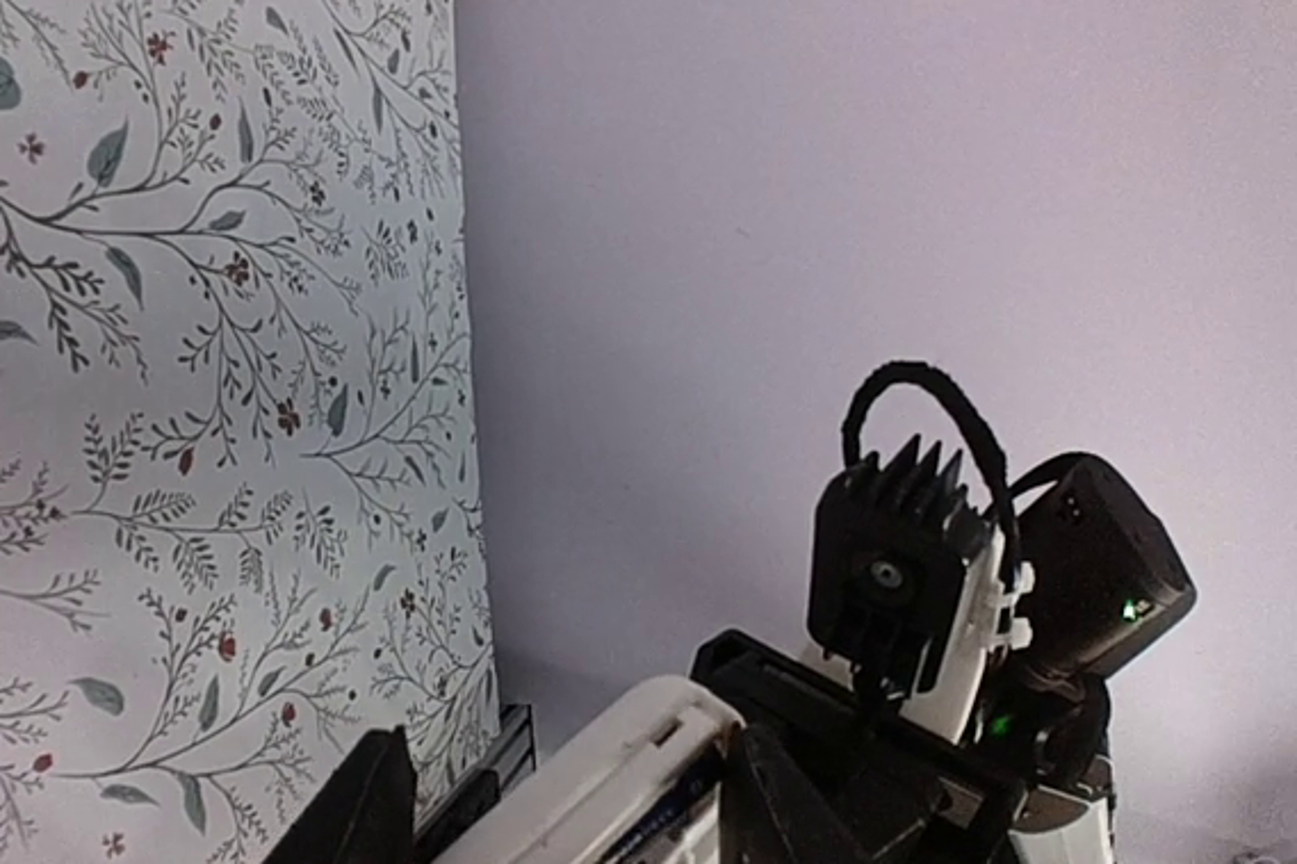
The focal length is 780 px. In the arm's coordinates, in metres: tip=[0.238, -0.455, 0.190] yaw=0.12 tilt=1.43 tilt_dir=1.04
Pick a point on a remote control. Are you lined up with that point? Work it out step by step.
Remote control: at (591, 803)
Spot straight below the gripper: (563, 770)
Offset right in the image ~ -0.012 m (as if seen from straight overhead; perspective puts the point's pixel right of the landing spot)
Offset up in the image ~ -0.004 m
Image right, in the arm's axes = (cos(yaw), sin(yaw)) = (cos(0.12), sin(0.12)) = (0.993, 0.120)
Image up, in the arm's axes = (-sin(yaw), cos(yaw)) = (-0.120, 0.993)
Move = offset right * image right + offset up * image up = -0.012 * (0.993, 0.120) + (-0.004) * (-0.120, 0.993) = (-0.011, -0.005) m
Goal = tip + move = (0.238, -0.455) + (-0.011, -0.005) = (0.227, -0.460) m
Distance to move = sqrt((-0.011)**2 + (-0.005)**2) = 0.012 m
Lined up (within 0.02 m)? 0.012 < 0.02, so yes
